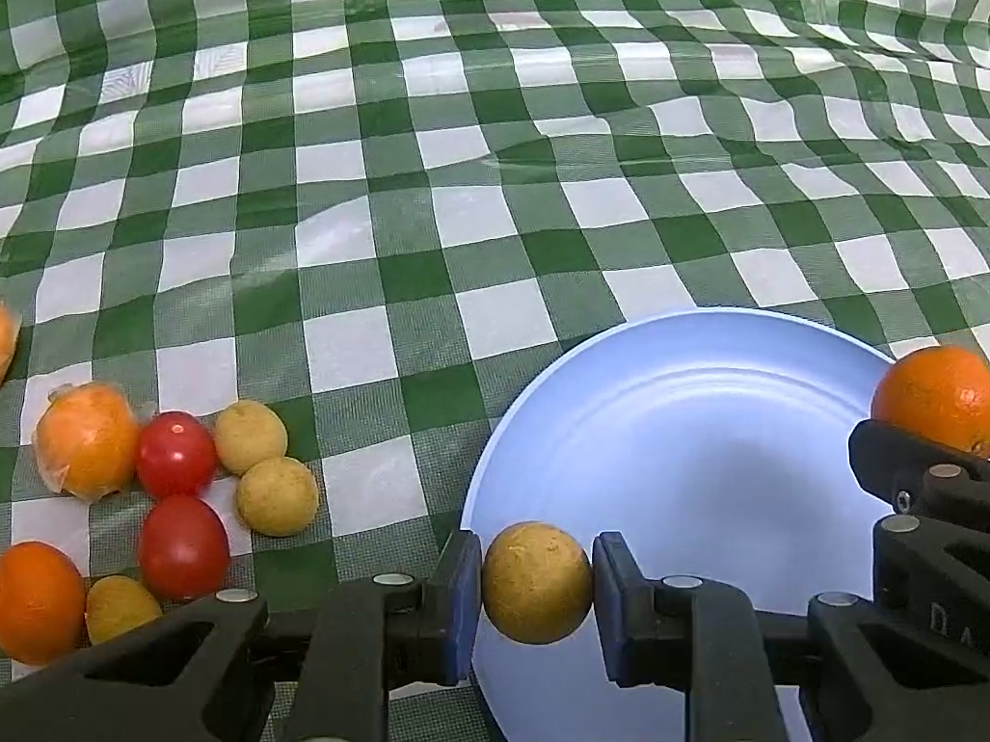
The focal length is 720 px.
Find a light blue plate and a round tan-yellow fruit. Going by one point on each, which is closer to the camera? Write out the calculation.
Light blue plate: at (706, 446), depth ≈ 24.3 cm
Round tan-yellow fruit: at (537, 581), depth ≈ 13.3 cm
Compare the depths: 13.3 < 24.3
Answer: round tan-yellow fruit
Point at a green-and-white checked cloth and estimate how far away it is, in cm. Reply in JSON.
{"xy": [561, 167], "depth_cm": 32.3}
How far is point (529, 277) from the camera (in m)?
0.281
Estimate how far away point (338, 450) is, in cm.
23.5
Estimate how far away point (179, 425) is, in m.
0.208
